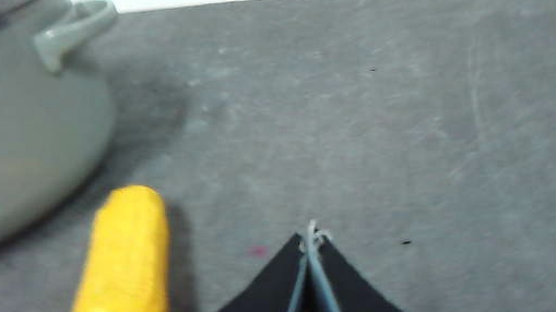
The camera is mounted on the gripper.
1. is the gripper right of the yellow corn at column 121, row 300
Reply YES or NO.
YES
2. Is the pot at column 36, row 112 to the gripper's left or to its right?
Left
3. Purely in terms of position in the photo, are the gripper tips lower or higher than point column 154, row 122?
Lower
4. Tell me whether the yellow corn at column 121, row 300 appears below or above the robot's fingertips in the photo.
Below
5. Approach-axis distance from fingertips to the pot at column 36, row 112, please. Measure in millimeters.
About 178 mm
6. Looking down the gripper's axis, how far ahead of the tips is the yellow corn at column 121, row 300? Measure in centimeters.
About 7.4 cm
